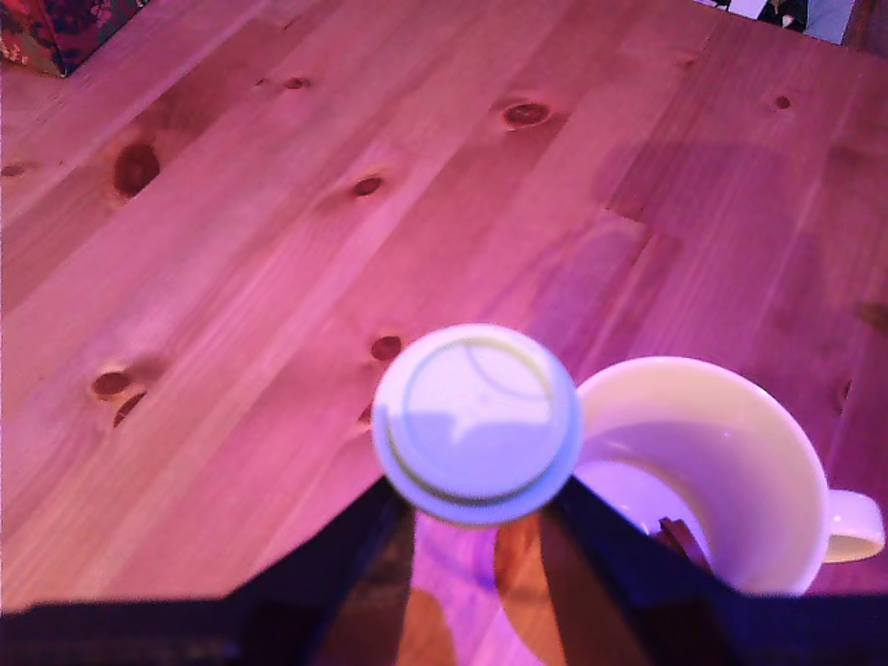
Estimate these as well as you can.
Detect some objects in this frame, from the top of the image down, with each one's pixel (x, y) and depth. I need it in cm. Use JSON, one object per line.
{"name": "floral patterned box", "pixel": [50, 36], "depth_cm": 39.2}
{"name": "white mug", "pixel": [694, 441], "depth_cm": 23.0}

